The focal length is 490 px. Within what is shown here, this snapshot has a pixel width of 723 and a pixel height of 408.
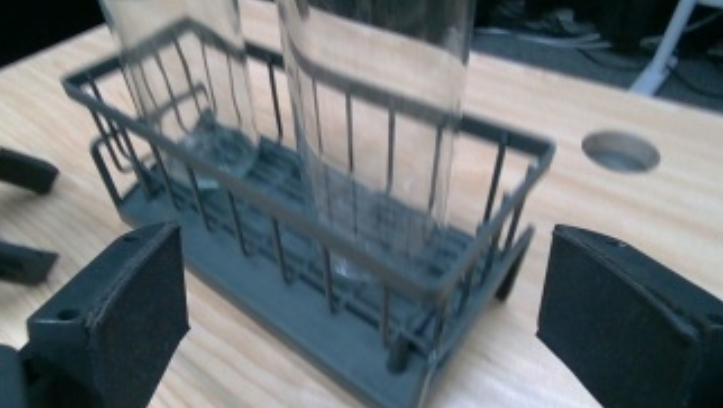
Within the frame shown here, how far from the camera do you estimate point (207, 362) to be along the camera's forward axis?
0.238 metres

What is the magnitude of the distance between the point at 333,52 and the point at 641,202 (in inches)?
10.20

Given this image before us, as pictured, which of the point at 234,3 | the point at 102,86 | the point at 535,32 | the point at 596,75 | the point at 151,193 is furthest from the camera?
the point at 535,32

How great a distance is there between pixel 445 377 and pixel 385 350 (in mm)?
35

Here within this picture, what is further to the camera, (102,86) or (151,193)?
(102,86)

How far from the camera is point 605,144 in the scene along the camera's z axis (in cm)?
38.4

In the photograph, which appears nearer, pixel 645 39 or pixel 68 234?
pixel 68 234

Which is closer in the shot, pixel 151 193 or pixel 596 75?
pixel 151 193

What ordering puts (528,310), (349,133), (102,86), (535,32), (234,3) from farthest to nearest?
1. (535,32)
2. (102,86)
3. (528,310)
4. (234,3)
5. (349,133)

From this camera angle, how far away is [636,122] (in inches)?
15.28

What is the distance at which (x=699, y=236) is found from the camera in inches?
11.83

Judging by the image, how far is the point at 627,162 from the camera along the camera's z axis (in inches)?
14.68

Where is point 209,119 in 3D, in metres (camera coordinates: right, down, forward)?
(-0.073, -0.040, 0.231)

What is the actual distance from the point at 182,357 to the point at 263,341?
42 mm

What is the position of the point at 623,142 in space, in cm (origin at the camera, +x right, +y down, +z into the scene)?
(19.3, -4.6, 38.1)

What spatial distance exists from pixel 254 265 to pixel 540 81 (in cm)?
30.8

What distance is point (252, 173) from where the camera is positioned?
28.5cm

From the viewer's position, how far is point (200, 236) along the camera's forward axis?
10.88 inches

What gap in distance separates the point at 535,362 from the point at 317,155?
0.149m

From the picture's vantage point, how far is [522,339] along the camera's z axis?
0.813 ft

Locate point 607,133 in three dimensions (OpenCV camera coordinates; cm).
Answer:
(18.2, -5.3, 38.2)

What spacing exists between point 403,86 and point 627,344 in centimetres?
9.8

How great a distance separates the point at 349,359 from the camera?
22.2cm
